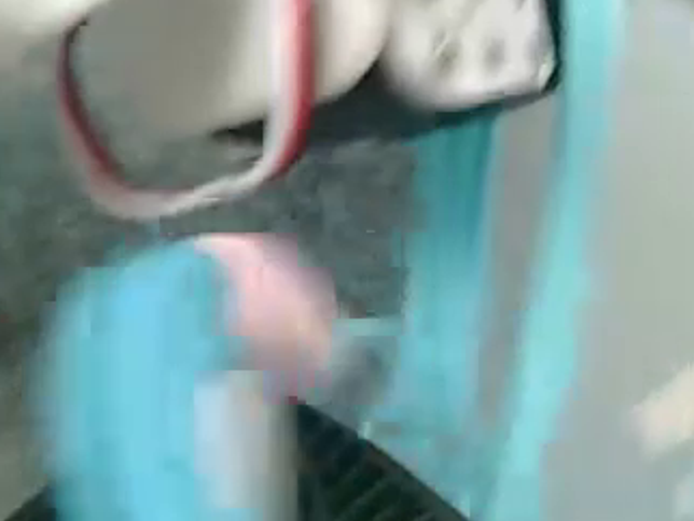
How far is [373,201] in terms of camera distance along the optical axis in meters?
0.257

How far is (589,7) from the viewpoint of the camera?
0.171 m

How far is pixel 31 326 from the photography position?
23.0 cm

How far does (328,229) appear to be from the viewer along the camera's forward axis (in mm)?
253

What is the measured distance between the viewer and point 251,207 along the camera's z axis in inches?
9.78

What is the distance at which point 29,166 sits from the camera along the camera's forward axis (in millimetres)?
235

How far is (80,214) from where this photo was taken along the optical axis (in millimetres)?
237
